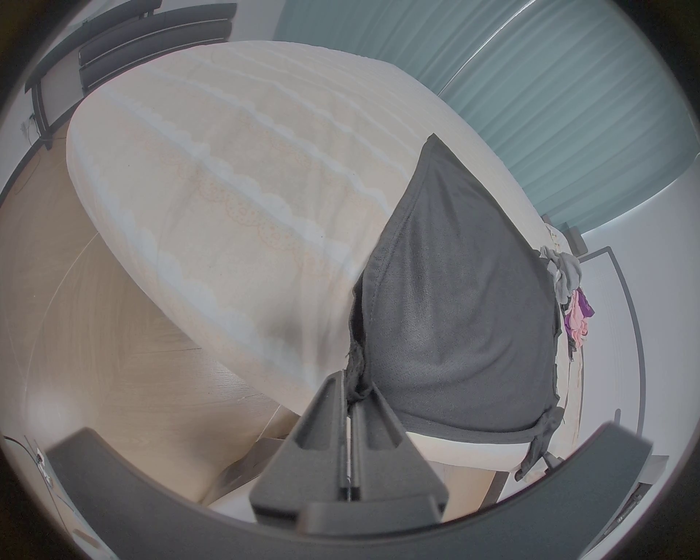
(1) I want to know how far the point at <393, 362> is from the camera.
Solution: 12.5 cm.
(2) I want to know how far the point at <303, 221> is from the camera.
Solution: 12.9 cm.
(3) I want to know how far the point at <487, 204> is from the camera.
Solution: 30.6 cm.
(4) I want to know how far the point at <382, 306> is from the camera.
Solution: 13.3 cm.
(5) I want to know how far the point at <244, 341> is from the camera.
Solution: 9.9 cm.
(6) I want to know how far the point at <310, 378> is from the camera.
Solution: 10.7 cm.
